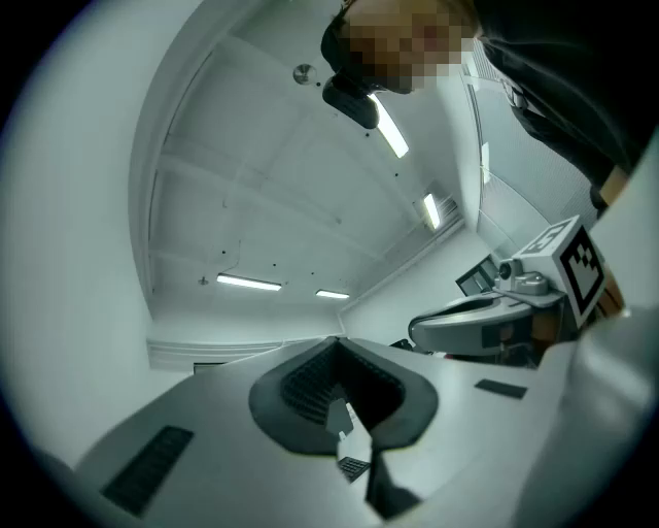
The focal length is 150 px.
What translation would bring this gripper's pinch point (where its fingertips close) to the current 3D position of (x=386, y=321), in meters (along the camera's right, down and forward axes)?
(1.602, 1.589, 4.244)

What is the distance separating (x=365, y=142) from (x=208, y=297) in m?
4.36

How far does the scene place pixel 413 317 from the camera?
12.817 feet

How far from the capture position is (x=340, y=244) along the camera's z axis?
3.63 meters

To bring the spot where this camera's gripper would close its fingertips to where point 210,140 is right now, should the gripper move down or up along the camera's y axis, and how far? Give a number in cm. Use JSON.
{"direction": "up", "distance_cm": 156.1}

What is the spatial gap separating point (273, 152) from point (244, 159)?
611mm

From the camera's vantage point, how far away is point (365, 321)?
15.736ft

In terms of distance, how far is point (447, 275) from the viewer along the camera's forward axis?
11.775ft

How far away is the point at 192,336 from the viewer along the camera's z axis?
2294 millimetres

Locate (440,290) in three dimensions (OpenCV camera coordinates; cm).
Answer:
(284.6, 65.0, 363.8)

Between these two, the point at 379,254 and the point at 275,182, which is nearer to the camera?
the point at 275,182

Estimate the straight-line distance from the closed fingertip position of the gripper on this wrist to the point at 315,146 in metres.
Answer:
2.51

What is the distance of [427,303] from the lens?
376.0 centimetres

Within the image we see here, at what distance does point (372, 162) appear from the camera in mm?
2285

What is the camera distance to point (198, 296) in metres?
2.87

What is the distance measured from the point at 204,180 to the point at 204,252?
1.38m

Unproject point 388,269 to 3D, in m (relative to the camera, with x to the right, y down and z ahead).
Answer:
(1.727, 0.124, 4.625)

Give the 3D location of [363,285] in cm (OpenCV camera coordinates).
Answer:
(105.8, 64.7, 511.0)

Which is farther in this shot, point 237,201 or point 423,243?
point 423,243

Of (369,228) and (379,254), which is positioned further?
(379,254)

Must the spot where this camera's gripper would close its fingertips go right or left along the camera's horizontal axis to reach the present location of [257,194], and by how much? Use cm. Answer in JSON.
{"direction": "left", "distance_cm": 105.3}

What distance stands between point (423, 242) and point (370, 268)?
1.80 m

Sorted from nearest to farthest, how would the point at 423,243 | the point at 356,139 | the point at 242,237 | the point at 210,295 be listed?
the point at 356,139
the point at 242,237
the point at 210,295
the point at 423,243

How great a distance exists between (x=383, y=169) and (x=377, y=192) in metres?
0.52

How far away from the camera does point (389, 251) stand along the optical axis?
4.65 meters

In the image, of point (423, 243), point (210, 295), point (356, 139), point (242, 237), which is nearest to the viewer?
point (356, 139)

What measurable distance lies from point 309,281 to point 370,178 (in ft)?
9.56
